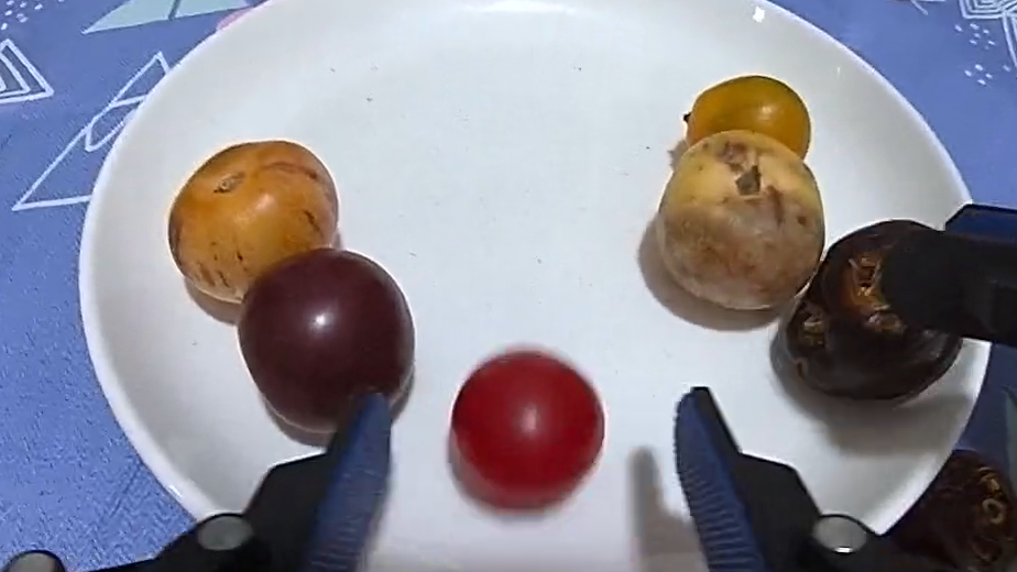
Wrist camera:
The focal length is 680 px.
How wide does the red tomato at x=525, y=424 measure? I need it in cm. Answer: 2.8 centimeters
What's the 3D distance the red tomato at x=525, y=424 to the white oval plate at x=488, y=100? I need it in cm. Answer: 15.1 centimeters
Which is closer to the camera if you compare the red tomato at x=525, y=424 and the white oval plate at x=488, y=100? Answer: the red tomato
